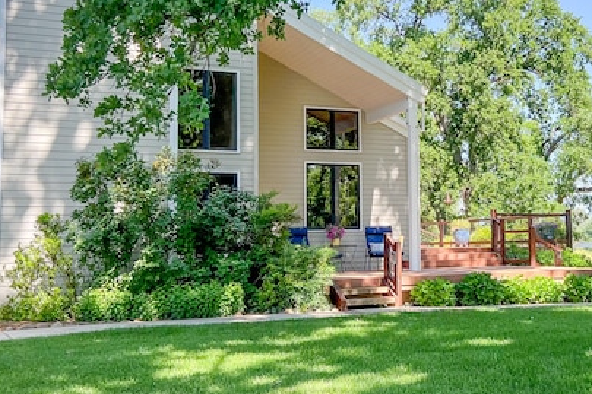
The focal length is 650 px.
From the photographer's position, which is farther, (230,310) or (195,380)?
(230,310)

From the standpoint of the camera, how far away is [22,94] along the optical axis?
36.3 ft

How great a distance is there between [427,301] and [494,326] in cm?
319

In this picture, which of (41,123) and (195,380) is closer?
(195,380)

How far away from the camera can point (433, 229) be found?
725 inches

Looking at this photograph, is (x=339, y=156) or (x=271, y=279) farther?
(x=339, y=156)

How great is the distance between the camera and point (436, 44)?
2258cm

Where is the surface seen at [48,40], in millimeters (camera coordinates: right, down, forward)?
(-4181, -2676, 11246)

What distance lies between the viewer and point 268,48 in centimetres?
1374

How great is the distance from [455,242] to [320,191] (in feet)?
11.9

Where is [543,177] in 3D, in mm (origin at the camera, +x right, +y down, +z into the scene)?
(8410, -665, 21620)

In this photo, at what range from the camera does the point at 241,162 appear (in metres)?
12.6

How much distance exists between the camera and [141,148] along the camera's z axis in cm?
1162

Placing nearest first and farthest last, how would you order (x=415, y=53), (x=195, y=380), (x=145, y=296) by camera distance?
(x=195, y=380) < (x=145, y=296) < (x=415, y=53)

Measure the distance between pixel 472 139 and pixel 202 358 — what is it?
1770 centimetres

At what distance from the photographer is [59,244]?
10499 mm

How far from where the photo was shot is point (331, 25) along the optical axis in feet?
93.0

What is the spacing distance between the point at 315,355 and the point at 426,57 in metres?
18.1

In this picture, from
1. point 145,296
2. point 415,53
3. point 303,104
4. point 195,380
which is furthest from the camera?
point 415,53

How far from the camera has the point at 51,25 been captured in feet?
37.0

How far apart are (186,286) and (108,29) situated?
599 cm

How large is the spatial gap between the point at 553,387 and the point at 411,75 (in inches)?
721

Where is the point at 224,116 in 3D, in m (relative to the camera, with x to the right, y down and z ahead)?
(-1.40, -1.61, 12.91)
